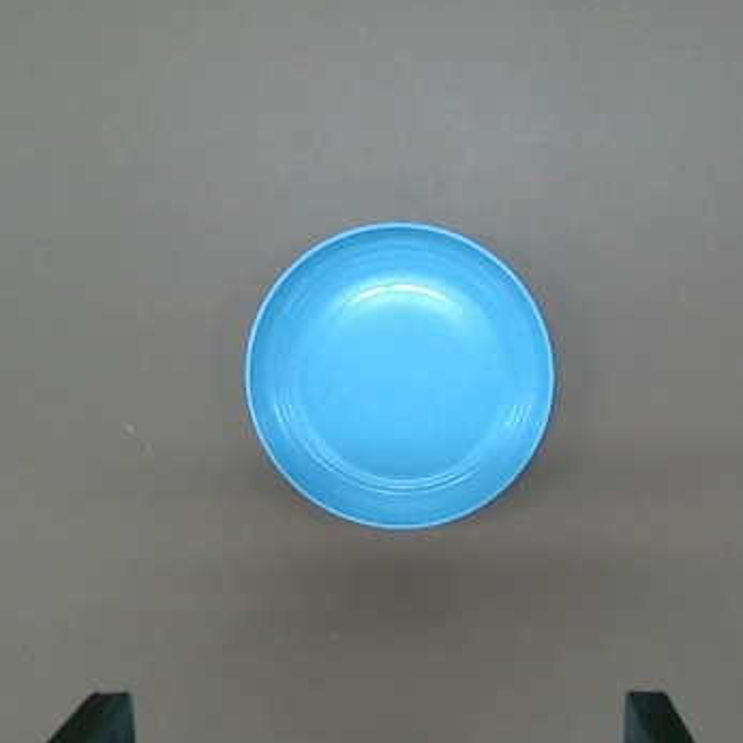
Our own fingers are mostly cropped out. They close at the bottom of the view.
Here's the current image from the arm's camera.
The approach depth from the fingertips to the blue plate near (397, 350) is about 38.9cm.
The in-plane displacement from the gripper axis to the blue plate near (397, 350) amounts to 1.5cm to the left and 5.9cm up.
